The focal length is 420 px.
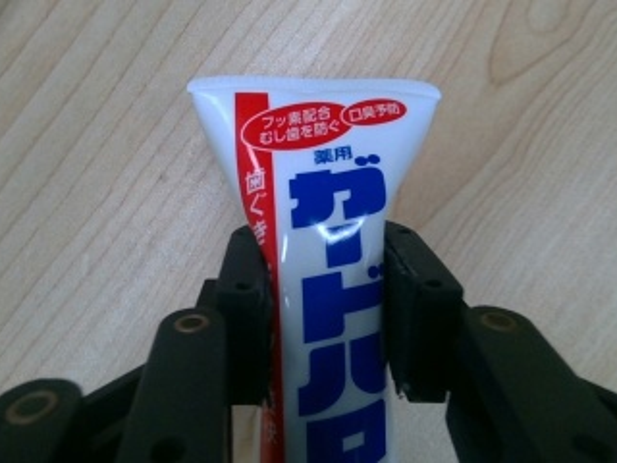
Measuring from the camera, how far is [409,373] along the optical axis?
8.0cm

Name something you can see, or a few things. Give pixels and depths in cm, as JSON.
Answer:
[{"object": "toothpaste tube", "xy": [330, 290], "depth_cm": 8.4}]

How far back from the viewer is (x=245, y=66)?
122mm

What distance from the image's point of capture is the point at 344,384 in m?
0.084

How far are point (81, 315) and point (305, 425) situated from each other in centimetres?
7.6

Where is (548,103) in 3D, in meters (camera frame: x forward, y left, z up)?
(0.130, -0.071, 0.038)

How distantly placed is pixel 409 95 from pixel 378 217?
0.026 m

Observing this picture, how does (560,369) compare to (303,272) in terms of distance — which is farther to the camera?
(303,272)

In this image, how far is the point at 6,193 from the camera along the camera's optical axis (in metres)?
0.115

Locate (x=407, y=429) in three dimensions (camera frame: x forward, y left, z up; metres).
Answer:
(0.126, -0.029, -0.058)

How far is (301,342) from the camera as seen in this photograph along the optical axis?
0.083 meters

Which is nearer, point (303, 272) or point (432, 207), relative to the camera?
point (303, 272)

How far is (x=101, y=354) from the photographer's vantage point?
0.386 ft

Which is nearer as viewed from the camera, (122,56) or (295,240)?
(295,240)

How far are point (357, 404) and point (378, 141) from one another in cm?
5.3

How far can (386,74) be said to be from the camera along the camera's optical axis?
12.6 centimetres

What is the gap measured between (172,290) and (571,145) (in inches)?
4.96

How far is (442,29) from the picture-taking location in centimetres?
12.7
